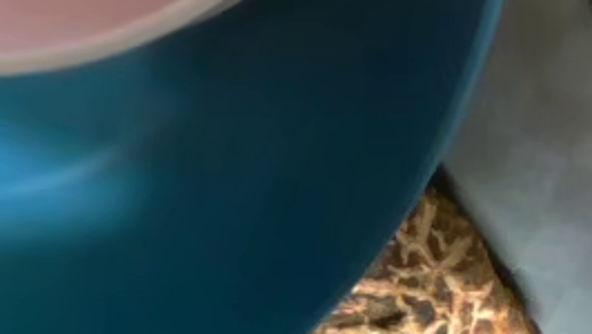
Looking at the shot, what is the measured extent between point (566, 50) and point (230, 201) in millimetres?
74

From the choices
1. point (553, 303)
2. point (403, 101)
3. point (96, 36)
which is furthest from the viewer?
point (553, 303)

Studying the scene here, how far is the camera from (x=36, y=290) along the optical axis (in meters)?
0.143

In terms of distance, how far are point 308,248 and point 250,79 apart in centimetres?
4.0

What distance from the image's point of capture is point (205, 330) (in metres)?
0.118

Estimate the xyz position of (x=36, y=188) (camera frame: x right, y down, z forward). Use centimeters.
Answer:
(-5.2, 0.5, 15.3)

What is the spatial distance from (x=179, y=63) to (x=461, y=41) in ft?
0.209

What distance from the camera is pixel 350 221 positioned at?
0.361ft

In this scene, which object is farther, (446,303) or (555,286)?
(555,286)

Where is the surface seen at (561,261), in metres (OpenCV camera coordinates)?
(0.058, 0.020, 0.151)

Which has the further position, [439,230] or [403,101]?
[439,230]

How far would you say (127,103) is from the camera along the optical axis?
0.487ft

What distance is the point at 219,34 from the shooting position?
144mm

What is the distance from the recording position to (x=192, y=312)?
12.2cm

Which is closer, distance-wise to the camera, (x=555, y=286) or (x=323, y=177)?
(x=323, y=177)

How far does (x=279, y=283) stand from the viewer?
0.374 ft

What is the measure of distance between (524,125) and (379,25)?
46 millimetres

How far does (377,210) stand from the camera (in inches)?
4.18

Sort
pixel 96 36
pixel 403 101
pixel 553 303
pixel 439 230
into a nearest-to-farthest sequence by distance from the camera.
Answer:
1. pixel 96 36
2. pixel 403 101
3. pixel 439 230
4. pixel 553 303

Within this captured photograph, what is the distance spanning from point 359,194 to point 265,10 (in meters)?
0.046

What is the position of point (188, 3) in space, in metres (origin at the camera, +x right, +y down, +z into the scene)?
(-0.010, -0.015, 0.069)

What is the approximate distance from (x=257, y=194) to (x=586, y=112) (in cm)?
7.1

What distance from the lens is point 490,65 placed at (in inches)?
5.75
